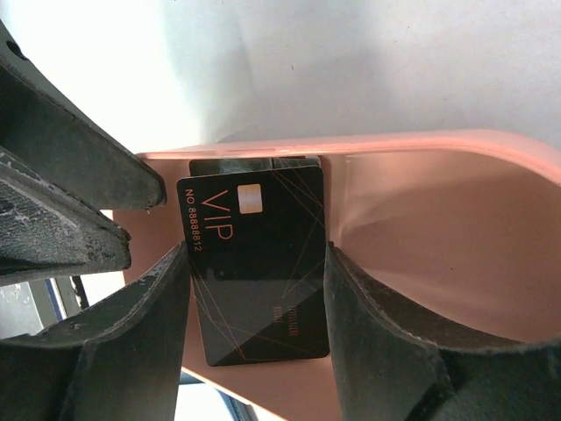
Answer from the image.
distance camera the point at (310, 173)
14.4 cm
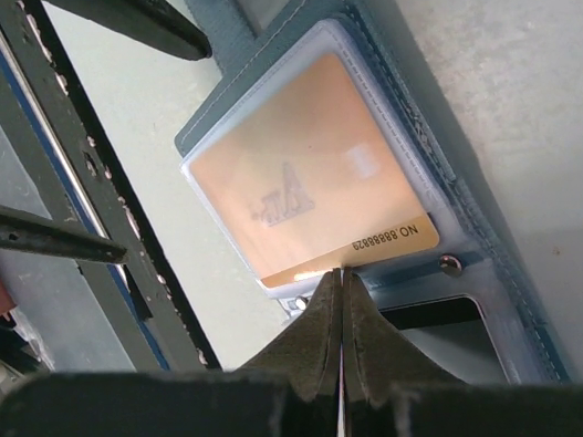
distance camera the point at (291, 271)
16.6 cm
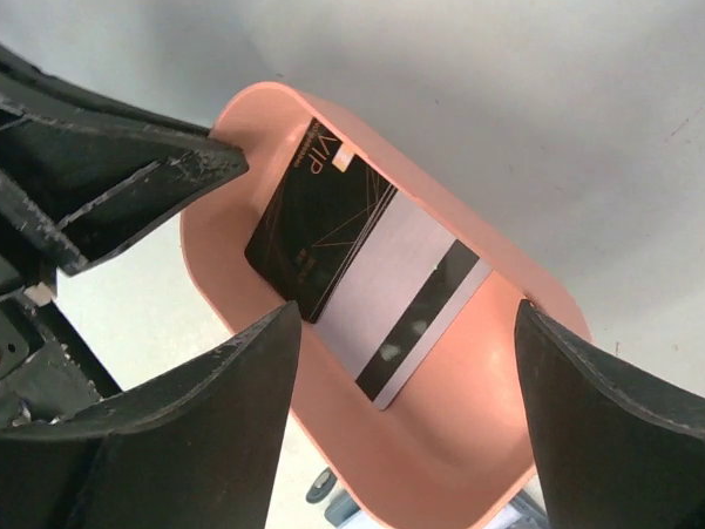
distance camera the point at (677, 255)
21.1 cm
